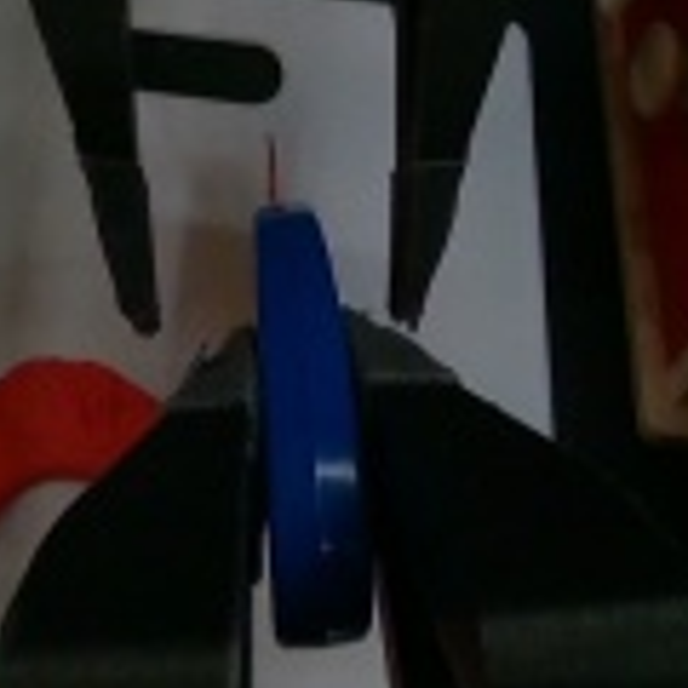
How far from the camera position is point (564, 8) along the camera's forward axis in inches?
15.46

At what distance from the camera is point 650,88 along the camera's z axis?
0.308 meters

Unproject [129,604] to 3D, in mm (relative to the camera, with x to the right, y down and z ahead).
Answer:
(-18, 17, 77)

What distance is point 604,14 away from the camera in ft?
1.259

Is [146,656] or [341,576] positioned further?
[341,576]

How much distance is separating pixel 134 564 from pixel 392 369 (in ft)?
0.155

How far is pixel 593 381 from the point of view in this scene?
329 millimetres

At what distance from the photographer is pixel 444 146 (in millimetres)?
212

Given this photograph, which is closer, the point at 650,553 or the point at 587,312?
the point at 650,553

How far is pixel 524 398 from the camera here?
320 mm

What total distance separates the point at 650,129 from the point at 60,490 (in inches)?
9.26

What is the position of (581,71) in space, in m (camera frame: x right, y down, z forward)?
(0.099, -0.086, 0.381)

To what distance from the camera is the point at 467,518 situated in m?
0.089

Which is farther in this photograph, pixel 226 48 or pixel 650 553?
pixel 226 48

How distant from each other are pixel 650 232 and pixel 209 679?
0.986ft

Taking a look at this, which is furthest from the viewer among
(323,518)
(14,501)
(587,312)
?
(587,312)

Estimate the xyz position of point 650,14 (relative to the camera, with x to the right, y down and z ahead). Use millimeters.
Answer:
(118, -96, 355)

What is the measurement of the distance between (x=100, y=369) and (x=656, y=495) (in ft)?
0.620

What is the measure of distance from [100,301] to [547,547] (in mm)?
246

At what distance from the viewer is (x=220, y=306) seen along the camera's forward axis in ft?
1.027

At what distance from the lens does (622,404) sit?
0.328 m

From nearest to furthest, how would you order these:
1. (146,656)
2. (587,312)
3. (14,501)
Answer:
(146,656) < (14,501) < (587,312)

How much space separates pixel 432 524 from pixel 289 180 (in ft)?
0.834
